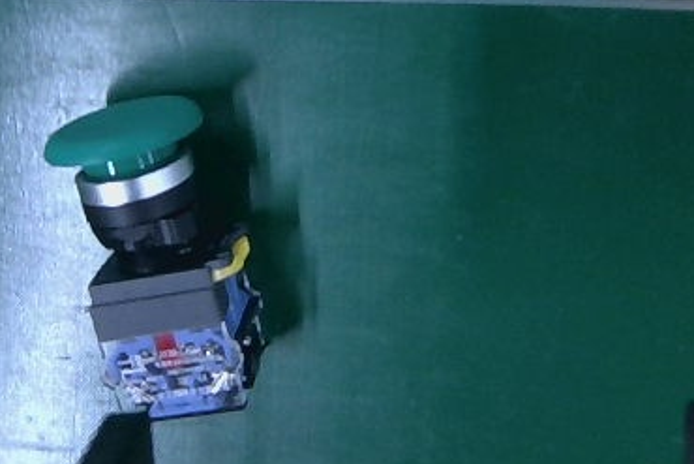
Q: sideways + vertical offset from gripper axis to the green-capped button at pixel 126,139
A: left by 6.3 cm, up by 4.7 cm
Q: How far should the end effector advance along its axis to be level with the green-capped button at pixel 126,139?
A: 4.4 cm
